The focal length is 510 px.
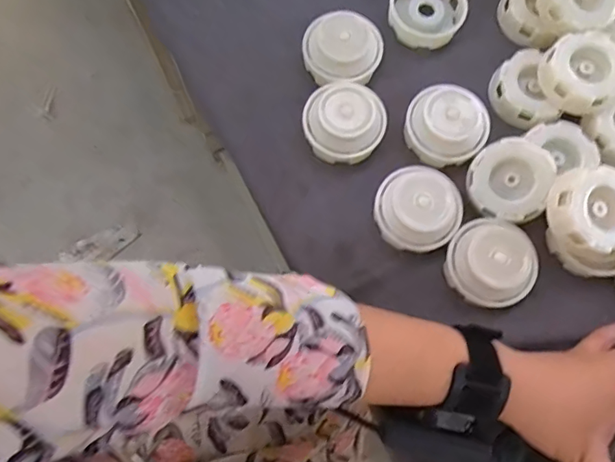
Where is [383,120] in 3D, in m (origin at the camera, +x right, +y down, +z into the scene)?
(0.062, -0.091, 0.419)

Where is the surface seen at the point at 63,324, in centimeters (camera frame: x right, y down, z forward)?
(-10.0, 3.8, 21.0)

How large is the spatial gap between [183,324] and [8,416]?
3.44 inches

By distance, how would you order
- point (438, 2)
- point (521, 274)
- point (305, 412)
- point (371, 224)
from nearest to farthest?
point (521, 274) < point (371, 224) < point (438, 2) < point (305, 412)

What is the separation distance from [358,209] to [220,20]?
24.3 cm

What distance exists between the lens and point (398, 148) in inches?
17.25

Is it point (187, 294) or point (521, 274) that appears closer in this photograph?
point (187, 294)

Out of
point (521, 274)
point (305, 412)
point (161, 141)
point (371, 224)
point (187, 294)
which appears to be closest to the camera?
point (187, 294)

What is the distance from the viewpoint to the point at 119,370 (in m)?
0.224

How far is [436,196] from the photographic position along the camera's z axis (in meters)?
0.384

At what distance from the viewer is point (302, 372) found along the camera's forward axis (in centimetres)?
28.3

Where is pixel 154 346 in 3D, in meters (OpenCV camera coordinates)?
(-0.072, 0.055, 0.240)

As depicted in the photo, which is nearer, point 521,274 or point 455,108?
point 521,274

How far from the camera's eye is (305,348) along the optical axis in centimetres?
28.0

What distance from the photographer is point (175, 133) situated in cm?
192.8

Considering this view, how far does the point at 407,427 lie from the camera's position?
354mm

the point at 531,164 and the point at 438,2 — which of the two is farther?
the point at 438,2

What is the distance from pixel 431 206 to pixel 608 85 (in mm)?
185

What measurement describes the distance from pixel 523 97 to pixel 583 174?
0.103 meters

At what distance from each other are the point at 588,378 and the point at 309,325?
0.180 metres

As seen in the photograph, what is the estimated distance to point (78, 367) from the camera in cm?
20.8

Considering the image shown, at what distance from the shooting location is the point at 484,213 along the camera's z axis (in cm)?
40.3

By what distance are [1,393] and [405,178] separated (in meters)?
0.299
